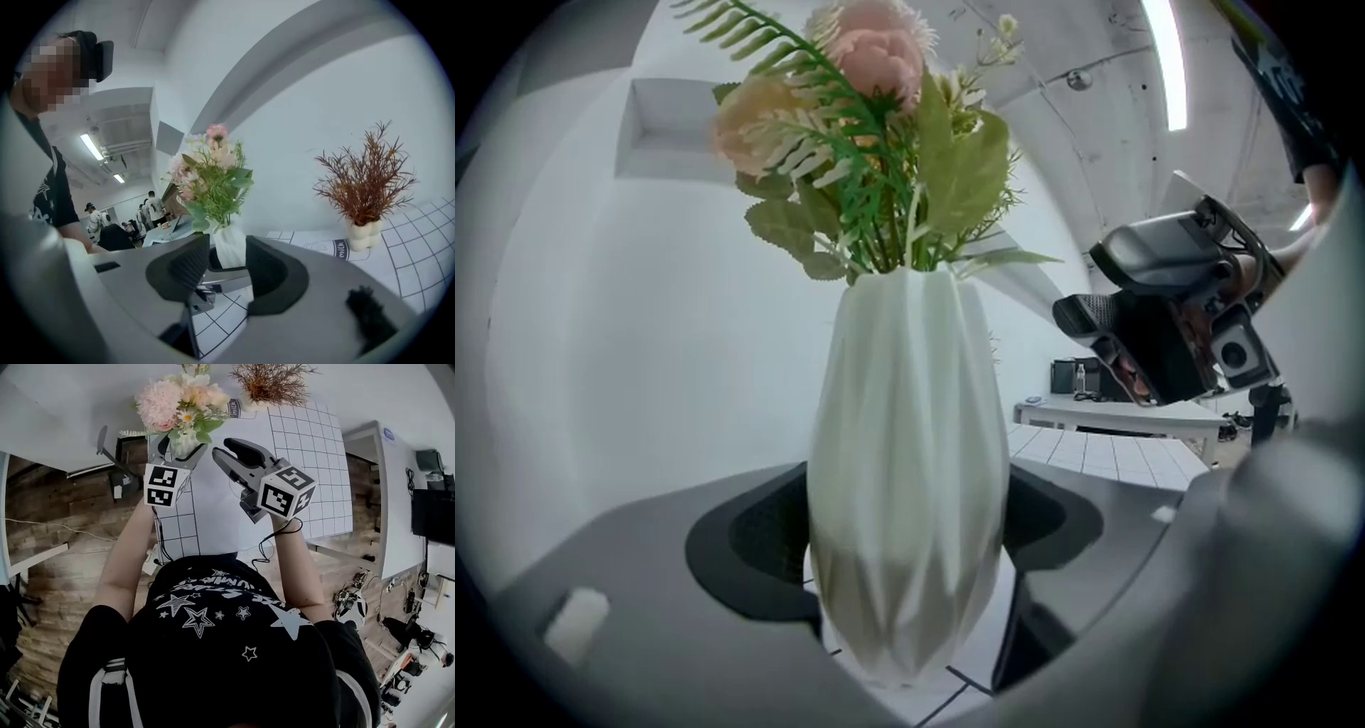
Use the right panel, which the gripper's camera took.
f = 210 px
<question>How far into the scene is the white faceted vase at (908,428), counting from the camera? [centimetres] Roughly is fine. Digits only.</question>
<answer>7</answer>
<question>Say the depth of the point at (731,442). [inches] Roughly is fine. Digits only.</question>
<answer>13</answer>
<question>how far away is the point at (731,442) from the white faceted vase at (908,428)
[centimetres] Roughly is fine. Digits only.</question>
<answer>45</answer>
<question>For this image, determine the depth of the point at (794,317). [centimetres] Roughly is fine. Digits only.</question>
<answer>41</answer>
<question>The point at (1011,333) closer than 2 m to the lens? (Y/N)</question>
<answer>Y</answer>
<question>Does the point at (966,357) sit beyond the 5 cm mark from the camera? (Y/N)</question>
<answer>Y</answer>
